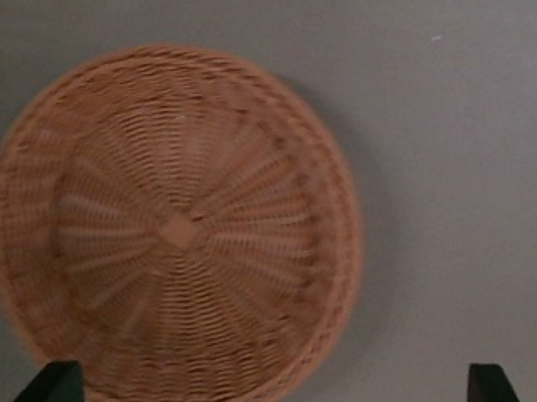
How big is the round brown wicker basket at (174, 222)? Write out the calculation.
True size ≈ 29.1 cm
Edges: (67, 74), (281, 395)
Size in pixels = √((281 - 67)² + (395 - 74)²) = 386 px
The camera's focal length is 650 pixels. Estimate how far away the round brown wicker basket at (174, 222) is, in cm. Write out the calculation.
Depth = focal length · true size / size in pixels = 650 · 29.1 / 386 = 49.0 cm
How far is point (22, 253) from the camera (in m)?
0.523
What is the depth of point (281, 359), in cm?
51.0
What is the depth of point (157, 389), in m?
0.522
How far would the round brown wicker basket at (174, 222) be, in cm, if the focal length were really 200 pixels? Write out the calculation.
Depth = focal length · true size / size in pixels = 200 · 29.1 / 386 = 15.1 cm
